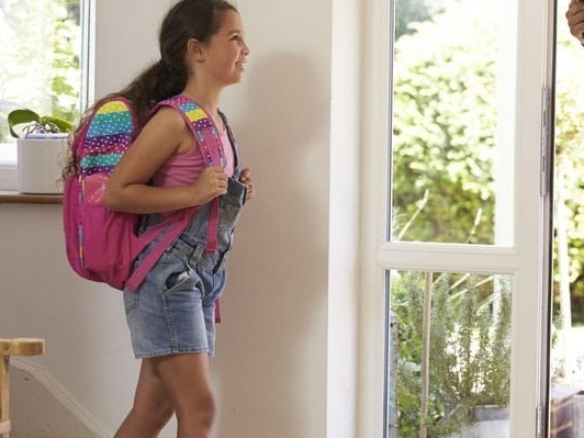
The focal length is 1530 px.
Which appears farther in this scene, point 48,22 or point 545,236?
point 48,22

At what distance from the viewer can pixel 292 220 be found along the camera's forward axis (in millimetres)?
3890

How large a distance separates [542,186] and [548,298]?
0.29m

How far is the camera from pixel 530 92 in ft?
12.6

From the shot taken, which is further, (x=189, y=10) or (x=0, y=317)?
(x=0, y=317)

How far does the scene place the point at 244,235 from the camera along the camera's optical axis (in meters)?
3.94

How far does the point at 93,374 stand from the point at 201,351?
666mm

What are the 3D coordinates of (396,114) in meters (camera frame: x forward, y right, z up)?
(3.99, 0.27, 0.27)

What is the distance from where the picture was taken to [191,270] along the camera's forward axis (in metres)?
3.57

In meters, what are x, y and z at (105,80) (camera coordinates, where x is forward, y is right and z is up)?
(4.08, -0.49, 0.37)

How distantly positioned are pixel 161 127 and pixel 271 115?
0.50m

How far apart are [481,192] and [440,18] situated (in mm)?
461

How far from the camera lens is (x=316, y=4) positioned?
384 cm

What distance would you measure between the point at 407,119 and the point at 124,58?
0.76 m

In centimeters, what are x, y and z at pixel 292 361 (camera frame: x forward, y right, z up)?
(390, 0, -36)

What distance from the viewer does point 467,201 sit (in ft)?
12.9

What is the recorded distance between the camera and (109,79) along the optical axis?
13.4 feet

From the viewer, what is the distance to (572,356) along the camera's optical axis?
6917 mm

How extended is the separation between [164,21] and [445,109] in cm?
79

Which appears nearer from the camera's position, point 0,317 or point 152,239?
point 152,239

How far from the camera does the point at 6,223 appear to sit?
14.0 ft
